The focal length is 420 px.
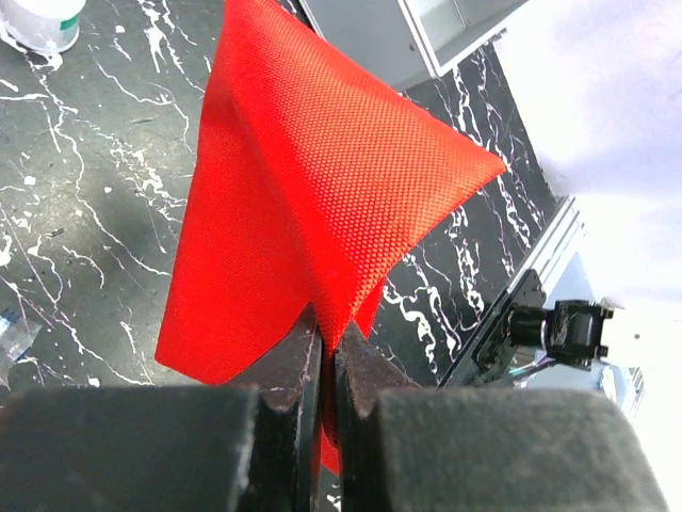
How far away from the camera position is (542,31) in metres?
0.61

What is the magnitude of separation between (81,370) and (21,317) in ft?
0.18

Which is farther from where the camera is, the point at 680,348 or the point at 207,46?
the point at 680,348

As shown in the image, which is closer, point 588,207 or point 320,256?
point 320,256

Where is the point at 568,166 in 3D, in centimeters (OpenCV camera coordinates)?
(40.9, -15.9, 72.0)

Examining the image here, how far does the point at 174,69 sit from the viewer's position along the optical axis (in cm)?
34.6

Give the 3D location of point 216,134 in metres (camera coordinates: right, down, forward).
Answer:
(-0.044, -0.047, 0.157)

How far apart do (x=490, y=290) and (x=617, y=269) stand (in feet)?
1.19

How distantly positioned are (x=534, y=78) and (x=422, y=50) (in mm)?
396

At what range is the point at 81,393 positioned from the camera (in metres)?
0.03

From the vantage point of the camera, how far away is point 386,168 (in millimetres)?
113

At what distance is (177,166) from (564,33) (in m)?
0.58

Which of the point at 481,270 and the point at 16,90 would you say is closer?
the point at 16,90

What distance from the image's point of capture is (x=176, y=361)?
192mm

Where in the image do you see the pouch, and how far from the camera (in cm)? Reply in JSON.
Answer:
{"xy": [309, 181], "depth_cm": 11.7}

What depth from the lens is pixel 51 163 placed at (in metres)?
0.30

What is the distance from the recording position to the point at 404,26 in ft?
1.17

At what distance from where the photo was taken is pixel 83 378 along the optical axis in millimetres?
309
